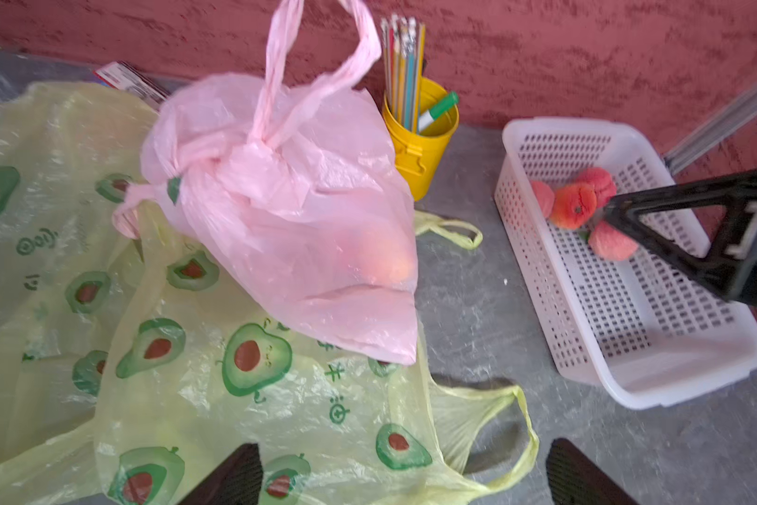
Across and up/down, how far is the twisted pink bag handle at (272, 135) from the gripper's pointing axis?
left 7.9 cm / up 7.4 cm
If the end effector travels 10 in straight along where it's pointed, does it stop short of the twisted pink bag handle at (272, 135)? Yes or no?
no
